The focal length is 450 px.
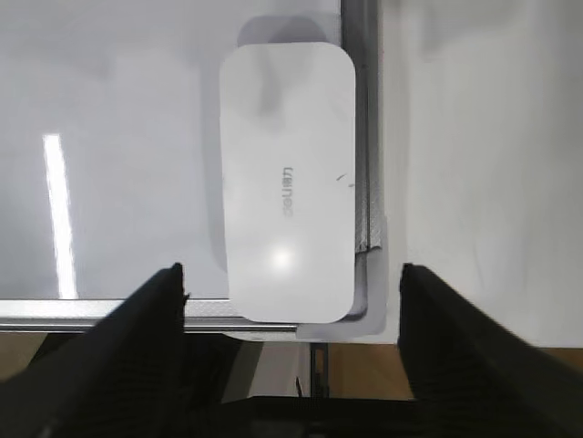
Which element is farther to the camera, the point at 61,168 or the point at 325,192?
the point at 61,168

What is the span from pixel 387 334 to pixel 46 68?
9.43 inches

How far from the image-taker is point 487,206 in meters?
0.243

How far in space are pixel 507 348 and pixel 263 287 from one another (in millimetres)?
151

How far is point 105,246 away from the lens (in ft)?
0.842

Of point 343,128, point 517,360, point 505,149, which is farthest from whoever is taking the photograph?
point 505,149

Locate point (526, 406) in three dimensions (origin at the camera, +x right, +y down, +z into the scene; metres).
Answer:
(0.033, 0.029, 0.063)

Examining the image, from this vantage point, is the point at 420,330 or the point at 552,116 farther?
the point at 552,116

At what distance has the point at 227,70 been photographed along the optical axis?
0.209m

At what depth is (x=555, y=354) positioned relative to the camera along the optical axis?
25.4cm

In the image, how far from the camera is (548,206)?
240mm

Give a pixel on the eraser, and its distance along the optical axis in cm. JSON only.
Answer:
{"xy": [287, 183], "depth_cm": 20.9}

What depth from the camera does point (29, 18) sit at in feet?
0.778

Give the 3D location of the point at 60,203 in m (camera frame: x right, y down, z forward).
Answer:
(-0.131, 0.001, 0.254)

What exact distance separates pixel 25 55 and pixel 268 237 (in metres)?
0.165

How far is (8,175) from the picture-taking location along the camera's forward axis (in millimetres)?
254

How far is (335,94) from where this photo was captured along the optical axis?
0.204m

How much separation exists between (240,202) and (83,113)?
105 mm
